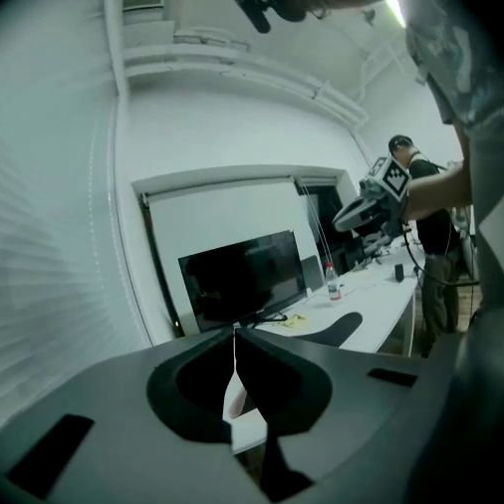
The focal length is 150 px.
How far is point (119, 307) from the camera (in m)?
0.357
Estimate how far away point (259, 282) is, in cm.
73.7
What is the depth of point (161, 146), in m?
0.838
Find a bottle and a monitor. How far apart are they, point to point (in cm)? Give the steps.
Bottle: pixel (331, 275), depth ≈ 70.6 cm
Monitor: pixel (253, 279), depth ≈ 72.8 cm
Difference across the image ≈ 41.1 cm
Depth difference = 72.8 - 70.6 = 2.2 cm
Total distance = sqrt(difference across the image^2 + depth difference^2) = sqrt(41.1^2 + 2.2^2) = 41.2 cm
